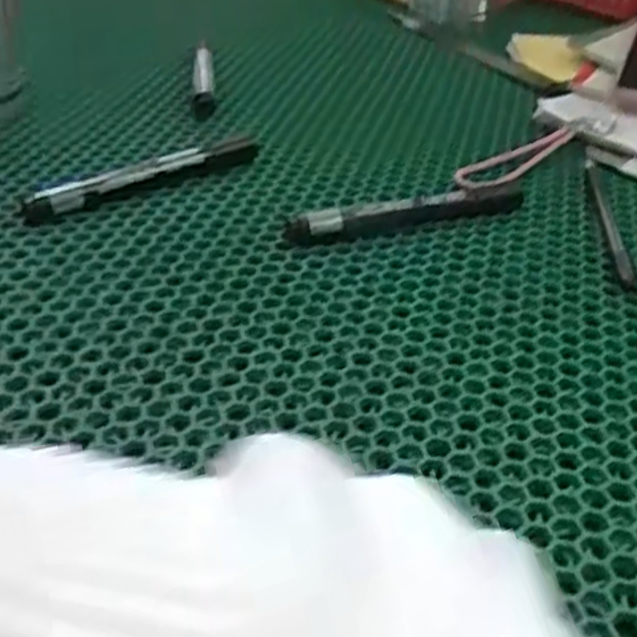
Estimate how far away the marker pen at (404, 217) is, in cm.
48.1
